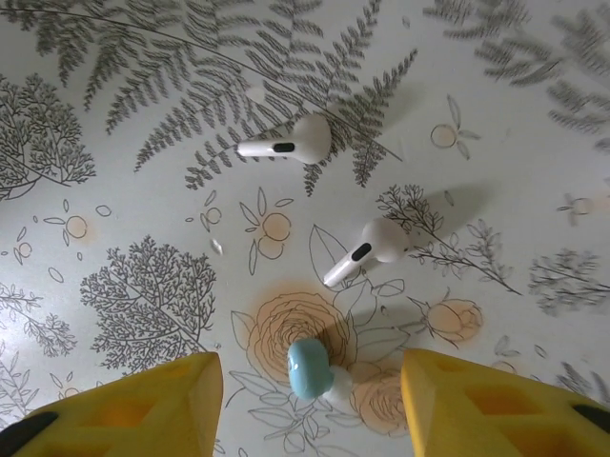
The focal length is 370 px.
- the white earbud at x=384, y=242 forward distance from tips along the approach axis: 3.8 centimetres
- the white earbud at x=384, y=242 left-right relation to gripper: Right
